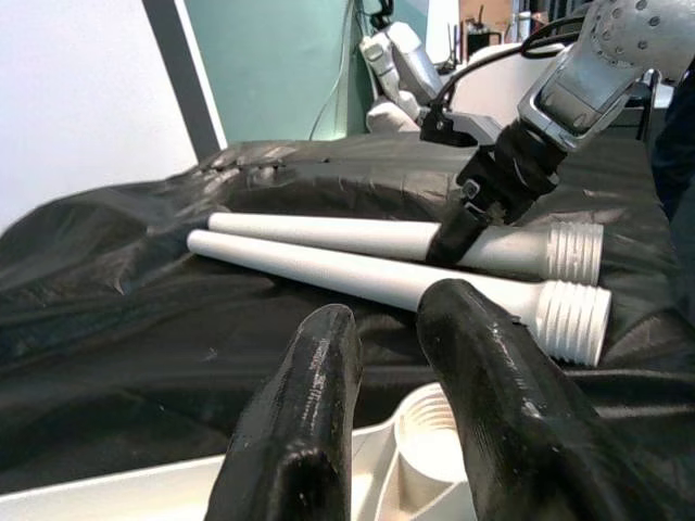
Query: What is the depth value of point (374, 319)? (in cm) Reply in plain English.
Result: Looking through the camera, point (374, 319) is about 32.8 cm away.
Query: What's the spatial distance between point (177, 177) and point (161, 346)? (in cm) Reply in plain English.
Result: The estimated distance from point (161, 346) to point (177, 177) is 39.0 cm.
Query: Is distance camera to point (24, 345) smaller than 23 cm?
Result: nope
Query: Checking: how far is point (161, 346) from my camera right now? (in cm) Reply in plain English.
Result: Point (161, 346) sits 32.2 cm from the camera.
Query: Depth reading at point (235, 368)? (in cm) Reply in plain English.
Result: From the viewpoint of this photo, point (235, 368) is 29.3 cm away.
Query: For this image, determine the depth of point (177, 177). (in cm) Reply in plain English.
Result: Looking through the camera, point (177, 177) is about 64.5 cm away.
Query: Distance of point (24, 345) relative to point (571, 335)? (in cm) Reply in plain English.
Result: The 3D distance between point (571, 335) and point (24, 345) comes to 39.0 cm.
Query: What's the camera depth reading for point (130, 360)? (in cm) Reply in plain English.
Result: Relative to the camera, point (130, 360) sits at a depth of 31.1 cm.
